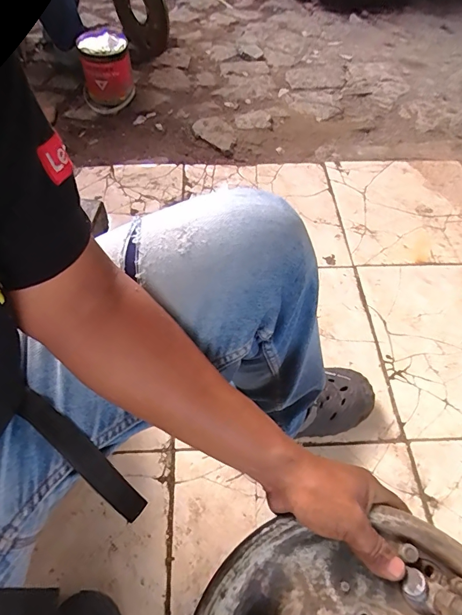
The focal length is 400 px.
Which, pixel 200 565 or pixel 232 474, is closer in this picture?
pixel 200 565

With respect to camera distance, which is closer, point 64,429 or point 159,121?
point 64,429

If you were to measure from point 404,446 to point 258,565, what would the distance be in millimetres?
465

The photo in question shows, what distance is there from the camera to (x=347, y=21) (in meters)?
1.609

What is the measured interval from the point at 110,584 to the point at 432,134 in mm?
1381

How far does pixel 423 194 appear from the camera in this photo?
109.2cm

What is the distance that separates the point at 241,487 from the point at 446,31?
1.714m

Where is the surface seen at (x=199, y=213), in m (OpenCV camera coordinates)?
(-0.027, -0.080, 0.338)

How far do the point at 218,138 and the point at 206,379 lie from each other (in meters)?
1.018

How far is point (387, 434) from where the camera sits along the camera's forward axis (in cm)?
71.1

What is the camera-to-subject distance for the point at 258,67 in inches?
55.67

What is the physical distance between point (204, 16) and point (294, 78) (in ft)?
1.921

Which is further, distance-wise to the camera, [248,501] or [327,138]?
[327,138]

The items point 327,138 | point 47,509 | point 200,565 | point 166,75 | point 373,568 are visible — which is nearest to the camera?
point 373,568

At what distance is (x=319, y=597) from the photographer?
0.321 m

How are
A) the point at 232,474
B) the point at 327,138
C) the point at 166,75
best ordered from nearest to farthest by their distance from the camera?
the point at 232,474 → the point at 327,138 → the point at 166,75

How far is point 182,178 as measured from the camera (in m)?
1.104

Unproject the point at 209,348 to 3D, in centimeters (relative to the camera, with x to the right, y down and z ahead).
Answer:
(-2.0, 3.8, 36.7)

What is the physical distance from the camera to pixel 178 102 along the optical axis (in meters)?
1.277

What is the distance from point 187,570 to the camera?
0.586m

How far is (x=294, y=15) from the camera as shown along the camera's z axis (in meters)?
1.604

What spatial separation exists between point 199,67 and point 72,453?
1.485m

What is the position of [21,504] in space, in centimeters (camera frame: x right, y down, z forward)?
(-17.5, 16.5, 33.3)
